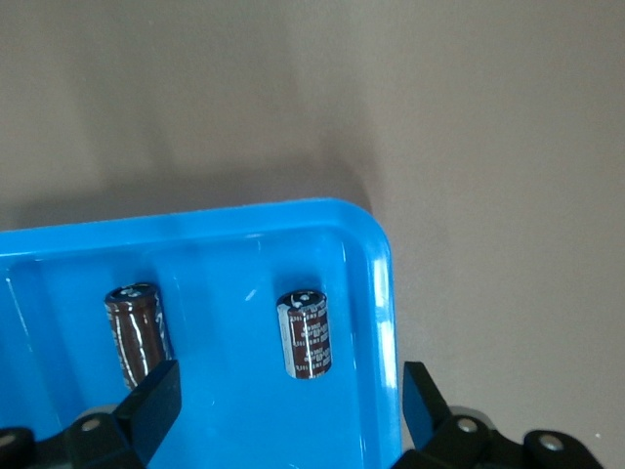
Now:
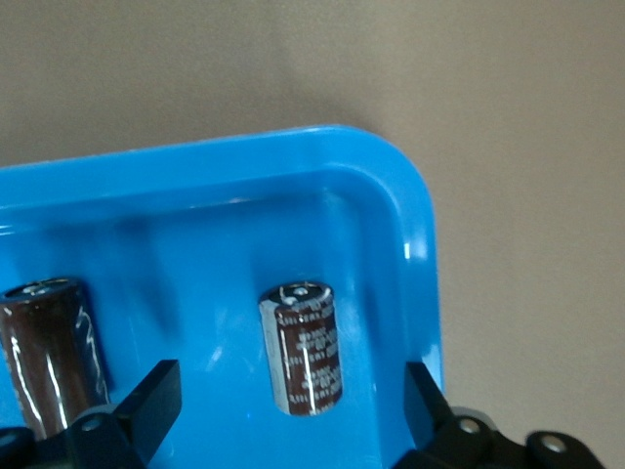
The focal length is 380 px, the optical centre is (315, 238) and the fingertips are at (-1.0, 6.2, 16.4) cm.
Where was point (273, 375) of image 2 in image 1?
[285, 352]
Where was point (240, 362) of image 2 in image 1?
[263, 341]
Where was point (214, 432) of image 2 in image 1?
[242, 388]
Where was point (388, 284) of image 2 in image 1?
[362, 296]
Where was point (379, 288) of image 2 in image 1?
[357, 298]
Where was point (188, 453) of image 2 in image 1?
[224, 403]
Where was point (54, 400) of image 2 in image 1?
[142, 363]
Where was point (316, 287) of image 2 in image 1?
[315, 295]
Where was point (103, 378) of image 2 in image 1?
[168, 351]
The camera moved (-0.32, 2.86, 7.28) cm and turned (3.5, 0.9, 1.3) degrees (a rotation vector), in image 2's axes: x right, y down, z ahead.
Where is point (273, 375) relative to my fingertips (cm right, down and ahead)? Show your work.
In image 1: (285, 352)
Lens distortion: small
Corrected for the turn = (285, 352) rotated by (-3.5, -0.9, -1.3) degrees = (281, 379)
Parallax in x = 281 - 273 = 8 px, too small to triangulate
Depth ≈ 14.8 cm
Right of the camera = (x - centre x) · depth / focal length = (273 - 315) · 14.8 / 380 = -1.6 cm
Down from the camera = (y - centre y) · depth / focal length = (375 - 238) · 14.8 / 380 = 5.3 cm
Offset = (right, down, depth) - fingertips = (-1.6, 5.3, 14.8) - (-1.0, 6.2, 16.4) = (-0.6, -0.9, -1.6) cm
Would closing now pinch that exact spot? maybe
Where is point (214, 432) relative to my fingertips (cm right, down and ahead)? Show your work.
In image 1: (242, 388)
Lens distortion: small
Corrected for the turn = (242, 388) rotated by (-3.5, -0.9, -1.3) degrees = (238, 418)
Parallax in x = 238 - 214 = 24 px
Pixels from centre = 238 - 315 = -77 px
Depth = (focal length · move right - pixels from centre · move ahead) / parallax = (380 · (-0.32) - (-77) · 7.28) / 24 = (-121.6 - (-560.56)) / 24 = 438.96 / 24 = 18.3 cm
Right of the camera = (x - centre x) · depth / focal length = (214 - 315) · 18.3 / 380 = -4.9 cm
Down from the camera = (y - centre y) · depth / focal length = (432 - 238) · 18.3 / 380 = 9.3 cm
Offset = (right, down, depth) - fingertips = (-4.9, 9.3, 18.3) - (-1.0, 6.2, 16.4) = (-3.9, 3.1, 1.9) cm
Would closing now pinch that exact spot? no
